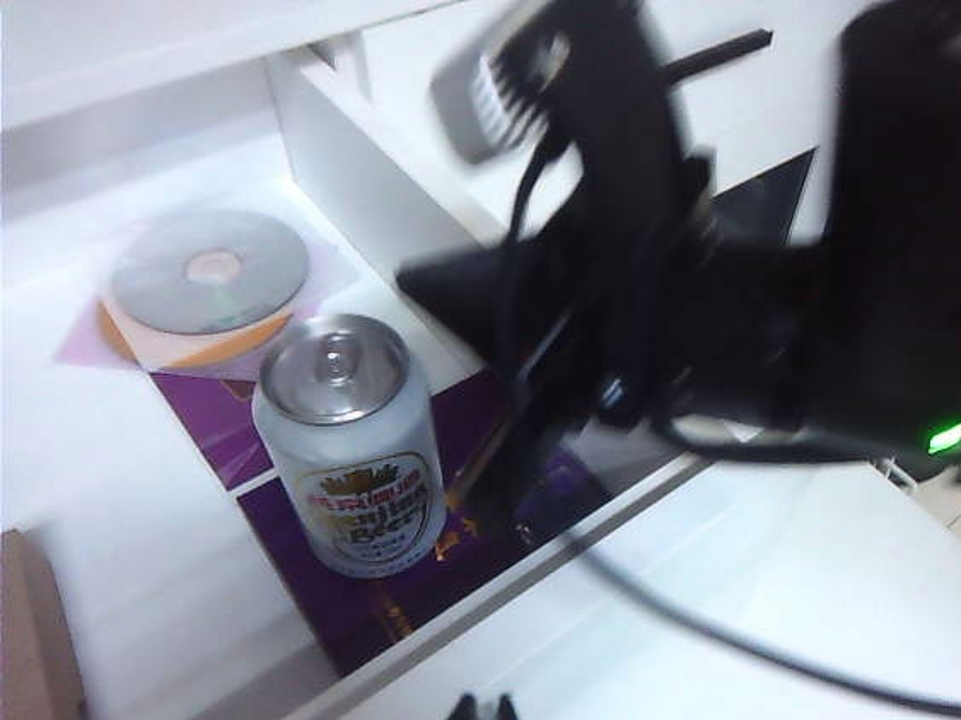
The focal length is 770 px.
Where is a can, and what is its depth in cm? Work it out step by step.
Location: (343, 413)
Edge pixels: (281, 478), (429, 410)
Size in pixels = √((429 - 281)² + (478 - 410)²) = 163 px
True size ≈ 6.4 cm
Depth = focal length × true size / size in pixels = 770 × 6.4 / 163 = 30.2 cm
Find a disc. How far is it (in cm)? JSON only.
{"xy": [210, 272], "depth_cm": 50.6}
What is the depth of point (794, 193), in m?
0.900
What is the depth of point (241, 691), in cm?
35.7
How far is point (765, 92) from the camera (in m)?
0.732
